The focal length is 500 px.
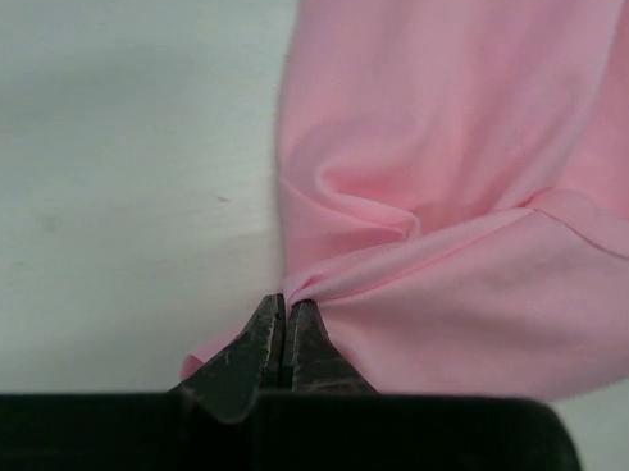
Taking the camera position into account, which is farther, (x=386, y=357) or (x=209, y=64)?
(x=209, y=64)

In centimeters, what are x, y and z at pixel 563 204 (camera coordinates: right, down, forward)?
(9.7, -1.2, 19.6)

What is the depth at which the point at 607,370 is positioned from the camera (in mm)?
198

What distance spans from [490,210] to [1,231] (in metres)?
0.190

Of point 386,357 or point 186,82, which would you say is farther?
point 186,82

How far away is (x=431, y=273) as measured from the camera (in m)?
0.174

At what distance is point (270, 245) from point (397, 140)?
2.55 inches

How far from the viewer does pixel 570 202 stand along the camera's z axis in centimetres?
19.7

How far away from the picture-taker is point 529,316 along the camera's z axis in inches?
7.26

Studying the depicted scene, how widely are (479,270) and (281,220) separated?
0.257 feet

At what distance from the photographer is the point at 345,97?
0.204 metres

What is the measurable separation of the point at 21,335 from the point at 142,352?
0.047 m

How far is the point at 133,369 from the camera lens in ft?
0.637

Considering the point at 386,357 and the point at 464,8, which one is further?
the point at 464,8

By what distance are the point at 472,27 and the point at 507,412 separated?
0.686 feet

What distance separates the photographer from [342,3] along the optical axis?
0.687 ft

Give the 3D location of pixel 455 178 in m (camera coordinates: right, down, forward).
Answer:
(0.056, -0.023, 0.201)

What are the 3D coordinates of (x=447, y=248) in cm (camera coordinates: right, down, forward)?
(4.7, 0.5, 17.9)

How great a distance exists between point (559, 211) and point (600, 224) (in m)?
0.019

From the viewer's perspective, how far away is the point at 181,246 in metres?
0.199

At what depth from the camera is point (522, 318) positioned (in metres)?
0.184
